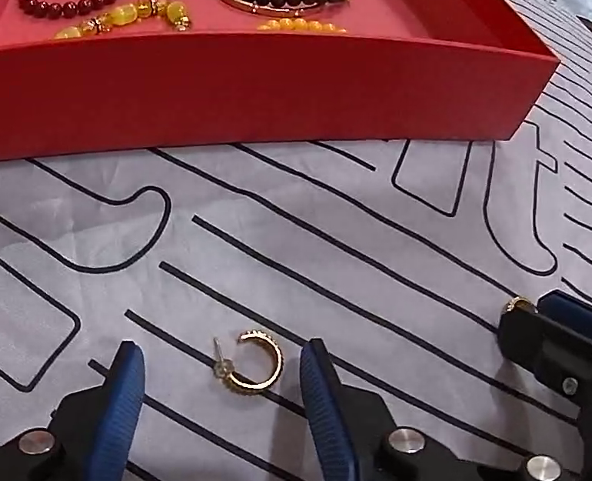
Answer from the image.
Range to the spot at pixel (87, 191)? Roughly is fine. 15 centimetres
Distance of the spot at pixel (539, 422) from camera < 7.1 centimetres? no
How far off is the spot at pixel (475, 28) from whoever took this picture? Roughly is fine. 21 centimetres
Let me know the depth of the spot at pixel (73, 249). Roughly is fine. 13 centimetres
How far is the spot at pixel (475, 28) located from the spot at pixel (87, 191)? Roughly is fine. 20 centimetres
